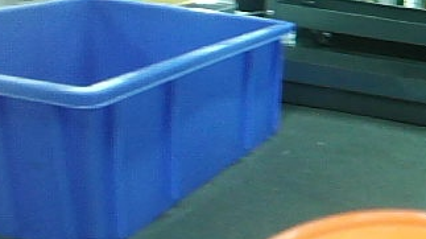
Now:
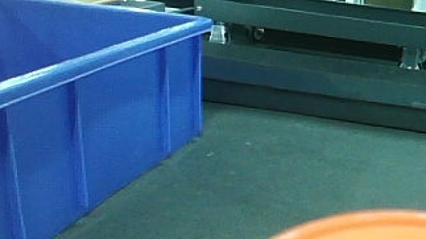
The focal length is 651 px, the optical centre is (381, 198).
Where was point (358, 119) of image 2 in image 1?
[425, 123]
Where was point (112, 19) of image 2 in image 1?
[201, 22]
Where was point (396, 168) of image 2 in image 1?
out of view
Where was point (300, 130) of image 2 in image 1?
[369, 131]
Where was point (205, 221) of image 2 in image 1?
[282, 216]
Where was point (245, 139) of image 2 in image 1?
[318, 139]
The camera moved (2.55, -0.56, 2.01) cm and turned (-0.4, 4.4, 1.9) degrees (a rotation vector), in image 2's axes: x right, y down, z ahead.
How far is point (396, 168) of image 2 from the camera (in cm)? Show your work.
Match in image 1: out of view, so can't triangulate
Depth ≈ 94.1 cm
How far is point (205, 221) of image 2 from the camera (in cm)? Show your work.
Match in image 1: (282, 216)
Lens distortion: small
Corrected for the turn = (282, 216) rotated by (0.4, -4.4, -1.9) degrees = (231, 216)
Shift in x = 231 − 205 = 26 px
Pixels from centre = 231 − 381 = -150 px
Depth = (focal length × move right − pixels from centre × move ahead) ÷ shift = (651 × 2.55 − (-150) × 2.01) ÷ 26 = (1660.05 − (-301.5)) ÷ 26 = 1961.55 ÷ 26 = 75.4 cm
